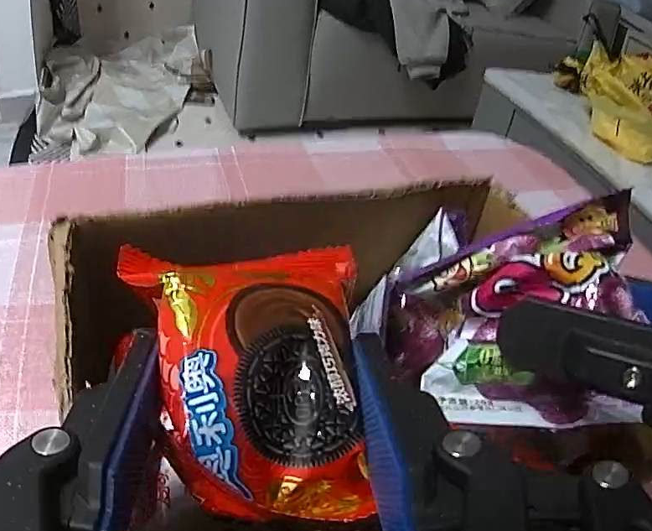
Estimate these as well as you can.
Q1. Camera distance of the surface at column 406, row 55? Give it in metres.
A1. 1.351

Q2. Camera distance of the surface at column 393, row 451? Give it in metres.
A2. 0.085

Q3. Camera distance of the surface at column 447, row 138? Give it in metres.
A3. 0.658

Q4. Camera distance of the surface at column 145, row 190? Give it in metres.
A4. 0.452

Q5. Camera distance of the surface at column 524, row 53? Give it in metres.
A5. 1.739

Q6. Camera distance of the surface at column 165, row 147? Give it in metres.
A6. 1.423

